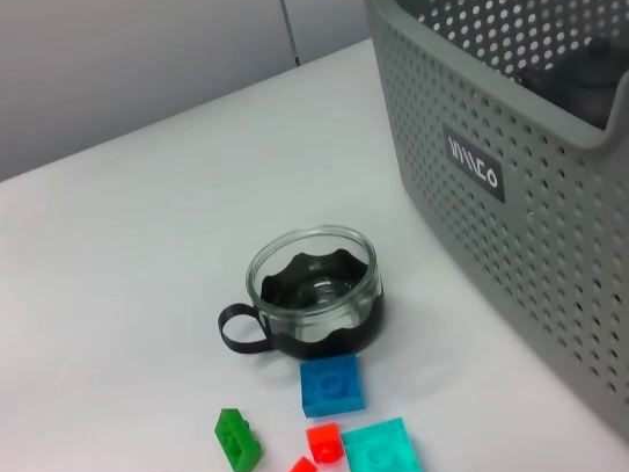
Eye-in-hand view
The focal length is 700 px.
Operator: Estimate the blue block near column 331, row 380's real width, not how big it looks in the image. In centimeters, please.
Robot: 3.2 cm.
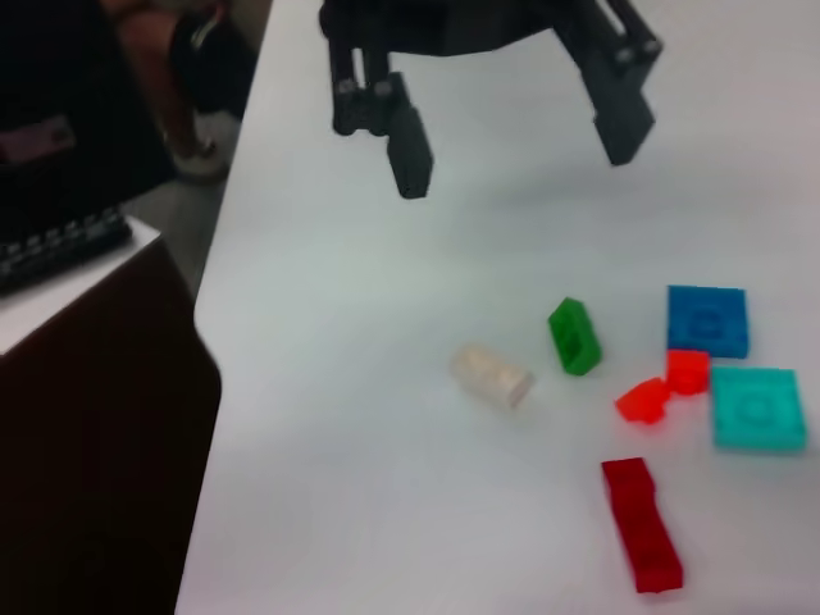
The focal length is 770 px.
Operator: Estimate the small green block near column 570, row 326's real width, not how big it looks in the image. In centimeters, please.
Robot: 1.9 cm.
